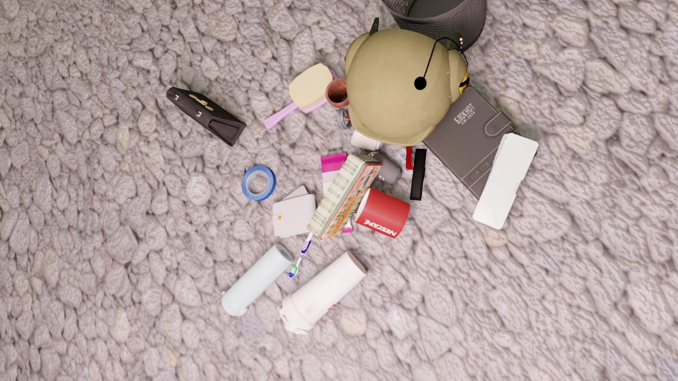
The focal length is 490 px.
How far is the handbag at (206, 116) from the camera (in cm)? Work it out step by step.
Opposite edges: (170, 87), (239, 136)
True size across the line of sight ≈ 21.9 cm
Size in pixels = sqrt((239 - 170)^2 + (136 - 87)^2) = 85 px
Depth = focal length * true size / size in pixels = 490 * 21.9 / 85 = 126.2 cm
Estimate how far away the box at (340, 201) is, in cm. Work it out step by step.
Opposite edges: (367, 155), (317, 237)
True size across the line of sight ≈ 21.5 cm
Size in pixels = sqrt((367 - 317)^2 + (237 - 155)^2) = 96 px
Depth = focal length * true size / size in pixels = 490 * 21.5 / 96 = 109.7 cm
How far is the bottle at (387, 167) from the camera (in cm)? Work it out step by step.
Opposite edges: (363, 150), (398, 180)
True size across the line of sight ≈ 10.9 cm
Size in pixels = sqrt((398 - 363)^2 + (180 - 150)^2) = 46 px
Depth = focal length * true size / size in pixels = 490 * 10.9 / 46 = 116.1 cm
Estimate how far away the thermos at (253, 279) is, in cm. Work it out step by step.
Opposite edges: (225, 311), (287, 249)
True size across the line of sight ≈ 21.6 cm
Size in pixels = sqrt((287 - 225)^2 + (311 - 249)^2) = 88 px
Depth = focal length * true size / size in pixels = 490 * 21.6 / 88 = 120.3 cm
